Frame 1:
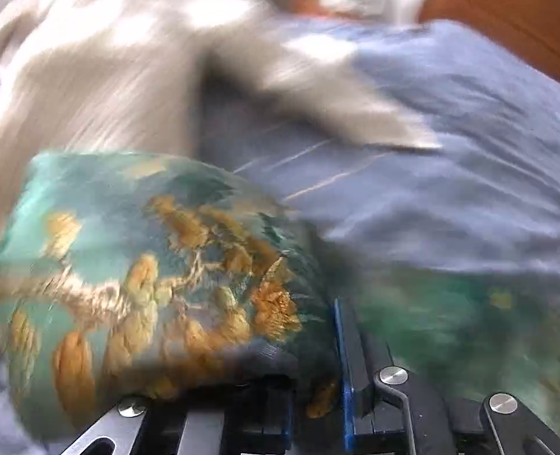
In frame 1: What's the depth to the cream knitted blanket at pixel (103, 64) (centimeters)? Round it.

28

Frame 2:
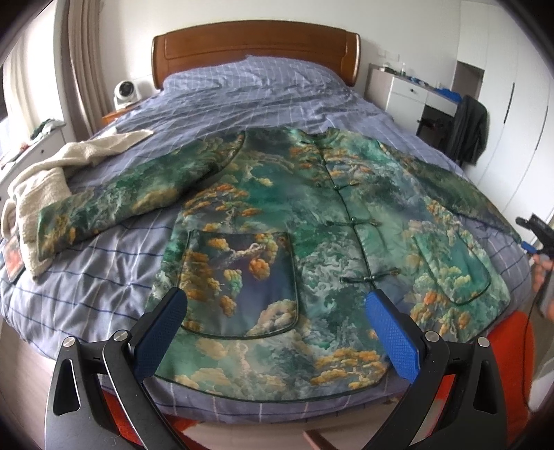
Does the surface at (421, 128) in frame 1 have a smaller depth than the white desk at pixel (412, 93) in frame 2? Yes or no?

Yes.

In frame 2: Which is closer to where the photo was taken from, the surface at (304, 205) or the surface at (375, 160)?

surface at (304, 205)

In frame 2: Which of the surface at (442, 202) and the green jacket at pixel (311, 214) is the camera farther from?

surface at (442, 202)

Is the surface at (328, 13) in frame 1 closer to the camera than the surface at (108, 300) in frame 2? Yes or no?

No.

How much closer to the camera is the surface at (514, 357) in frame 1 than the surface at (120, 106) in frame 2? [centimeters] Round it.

110

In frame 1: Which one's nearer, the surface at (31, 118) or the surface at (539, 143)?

surface at (31, 118)

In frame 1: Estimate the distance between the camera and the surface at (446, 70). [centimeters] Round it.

100

